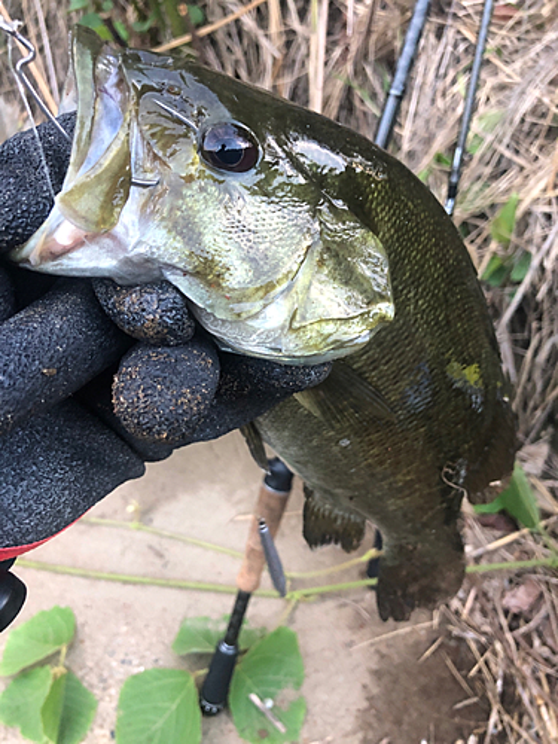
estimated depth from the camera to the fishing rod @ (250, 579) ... 62.4 centimetres
